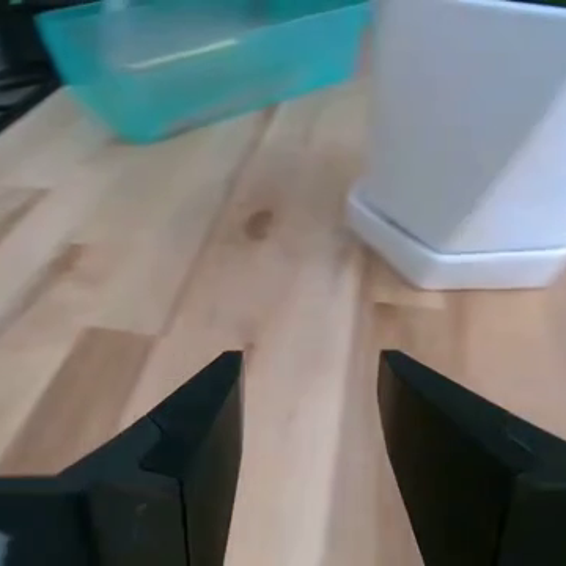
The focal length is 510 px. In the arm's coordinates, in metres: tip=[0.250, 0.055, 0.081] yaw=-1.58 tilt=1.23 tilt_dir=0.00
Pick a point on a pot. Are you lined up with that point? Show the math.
Pot: pixel (527, 126)
Going straight down, the gripper lands at: (311, 562)
Error right in the picture ≈ 0.090 m
Error up in the picture ≈ 0.118 m
Picture right, in the arm's axes = (cos(yaw), sin(yaw)) = (cos(-1.58), sin(-1.58)) = (-0.009, -1.000)
Picture up, in the arm's axes = (-sin(yaw), cos(yaw)) = (1.000, -0.009)
Move = error right × picture right + error up × picture up = 0.090 × (-0.009, -1.000) + 0.118 × (1.000, -0.009) = (0.117, -0.091) m
Goal = tip + move = (0.250, 0.055) + (0.117, -0.091) = (0.367, -0.036) m
Distance to move = √(0.117² + (-0.091)²) = 0.148 m
Lined up (within 0.02 m)? 0.148 ≥ 0.02, so no
